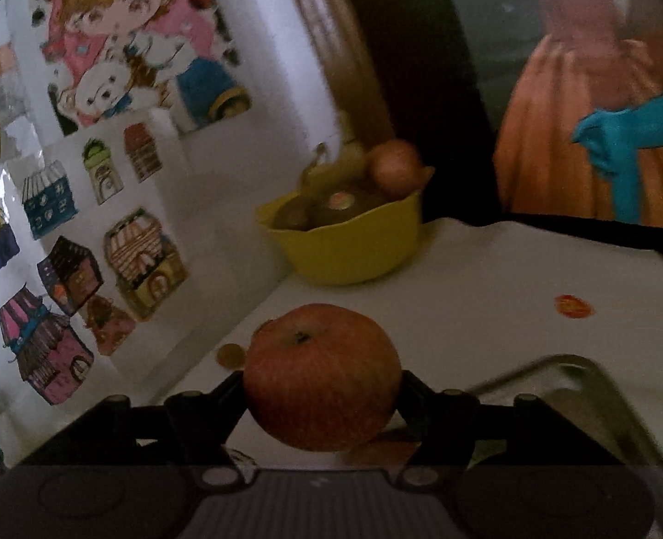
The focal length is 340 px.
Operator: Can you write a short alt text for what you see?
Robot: A robot gripper is around a reddish apple above a white surface, with a yellow fruit bowl and colourful pictures on the wall behind.
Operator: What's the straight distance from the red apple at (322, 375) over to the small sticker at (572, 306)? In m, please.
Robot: 0.279 metres.
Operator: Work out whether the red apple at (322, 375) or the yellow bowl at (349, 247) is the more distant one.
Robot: The yellow bowl.
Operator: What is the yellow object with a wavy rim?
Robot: It is a bowl holding fruit.
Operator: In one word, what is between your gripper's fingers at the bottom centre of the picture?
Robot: Apple
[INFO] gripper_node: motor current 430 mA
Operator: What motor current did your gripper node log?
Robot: 430 mA
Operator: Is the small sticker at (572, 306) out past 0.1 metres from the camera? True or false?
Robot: True.
